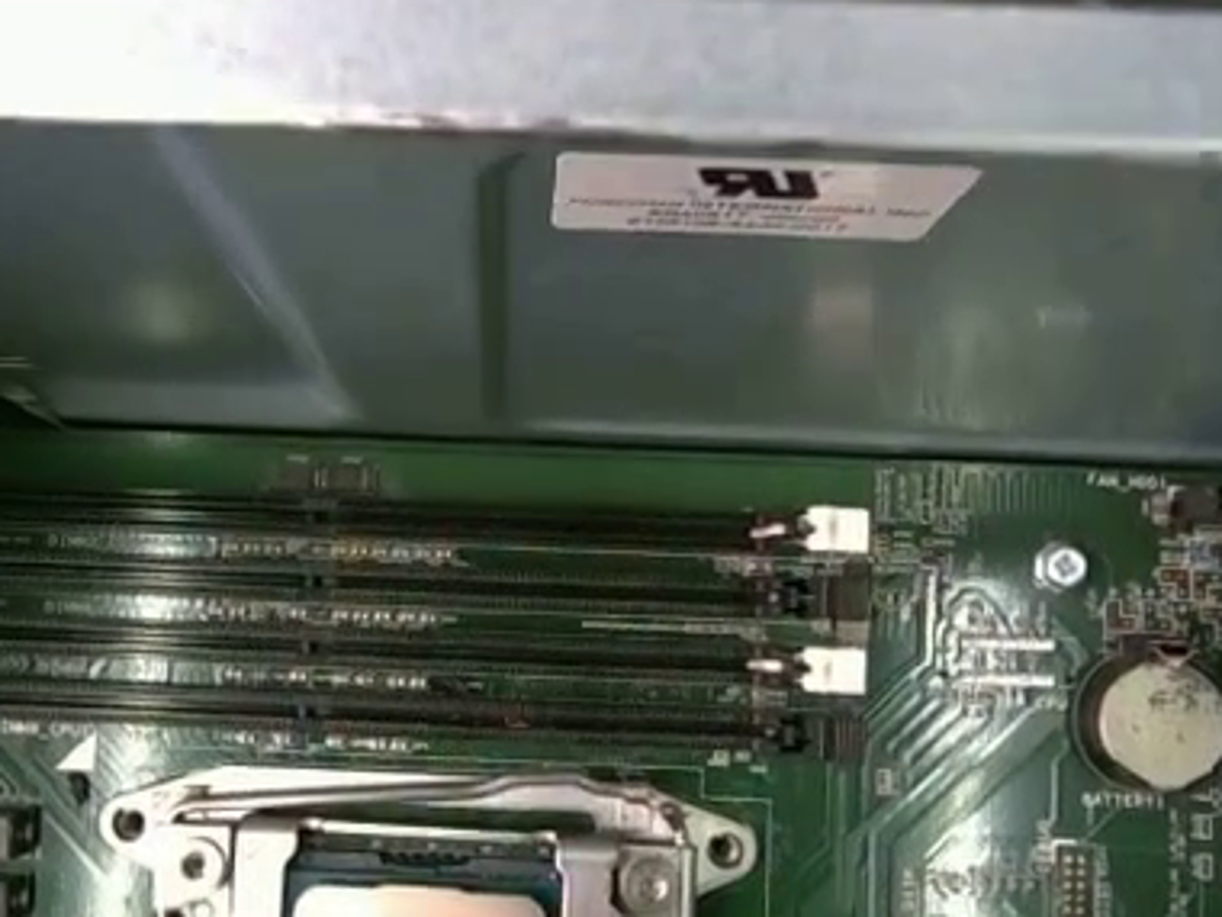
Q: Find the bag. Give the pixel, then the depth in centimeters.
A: not in view
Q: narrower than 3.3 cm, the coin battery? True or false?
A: true
